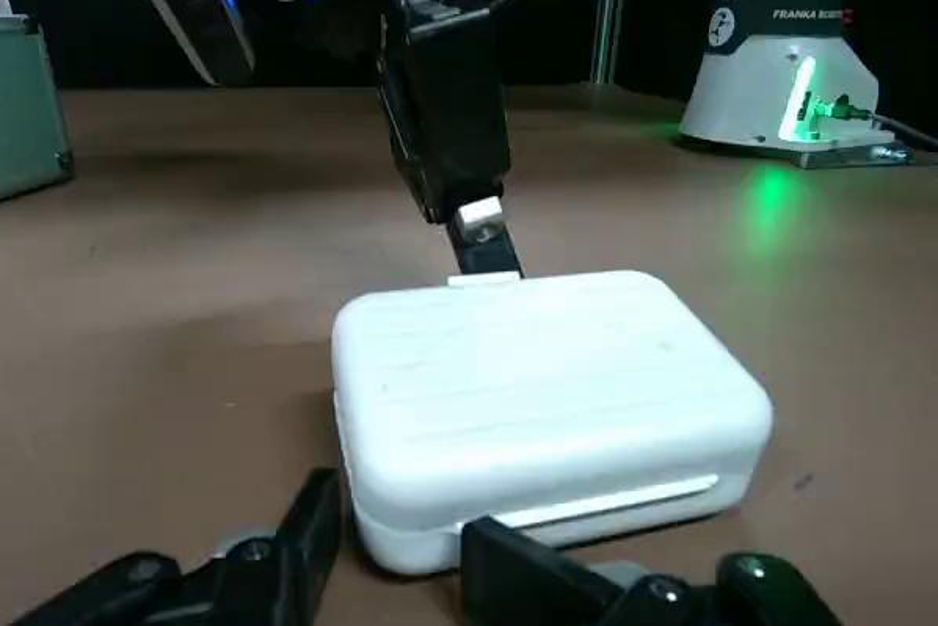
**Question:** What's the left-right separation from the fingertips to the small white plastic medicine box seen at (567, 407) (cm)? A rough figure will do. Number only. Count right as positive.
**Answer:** 4

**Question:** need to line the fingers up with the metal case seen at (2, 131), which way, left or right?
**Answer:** left

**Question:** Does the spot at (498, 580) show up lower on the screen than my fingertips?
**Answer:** yes

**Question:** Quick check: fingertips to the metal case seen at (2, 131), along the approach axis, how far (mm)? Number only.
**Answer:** 275

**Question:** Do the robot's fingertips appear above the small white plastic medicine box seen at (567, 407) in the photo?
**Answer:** no

